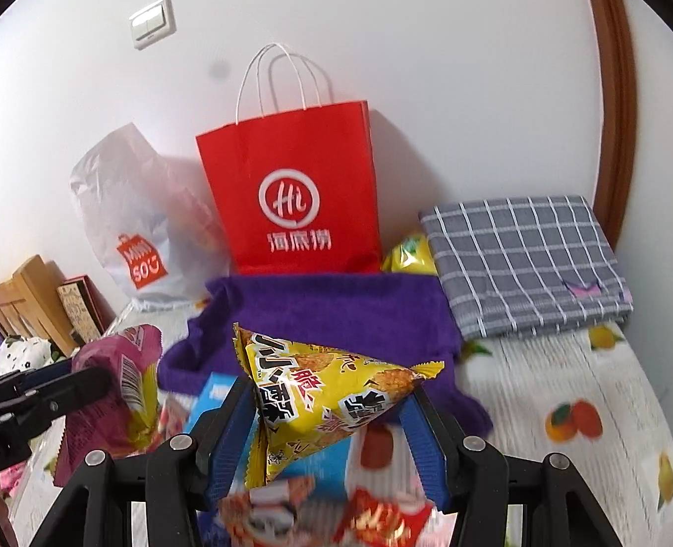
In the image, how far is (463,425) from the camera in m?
0.24

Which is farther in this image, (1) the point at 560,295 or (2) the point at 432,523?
(1) the point at 560,295

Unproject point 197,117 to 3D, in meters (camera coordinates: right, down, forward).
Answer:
(-0.233, -0.275, 0.439)

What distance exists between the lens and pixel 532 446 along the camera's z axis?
21.4 centimetres

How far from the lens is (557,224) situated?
41.0cm

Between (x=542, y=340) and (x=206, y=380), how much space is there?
417 millimetres

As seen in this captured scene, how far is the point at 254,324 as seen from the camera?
42.3 cm

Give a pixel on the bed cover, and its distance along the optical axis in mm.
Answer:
[570,414], 229 mm

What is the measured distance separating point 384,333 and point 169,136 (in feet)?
1.63

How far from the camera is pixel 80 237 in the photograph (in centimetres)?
59.7

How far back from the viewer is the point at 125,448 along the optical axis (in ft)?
0.39

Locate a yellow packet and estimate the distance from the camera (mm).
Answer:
(322,405), 96 mm

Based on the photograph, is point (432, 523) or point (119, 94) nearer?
point (432, 523)

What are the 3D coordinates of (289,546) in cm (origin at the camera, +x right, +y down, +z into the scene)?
(-3.3, 19.8, 15.5)

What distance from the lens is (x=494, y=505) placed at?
4.6cm

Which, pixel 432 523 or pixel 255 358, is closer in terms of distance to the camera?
pixel 255 358

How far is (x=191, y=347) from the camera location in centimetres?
35.9

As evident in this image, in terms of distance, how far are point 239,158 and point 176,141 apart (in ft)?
0.67

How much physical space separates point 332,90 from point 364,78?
53mm
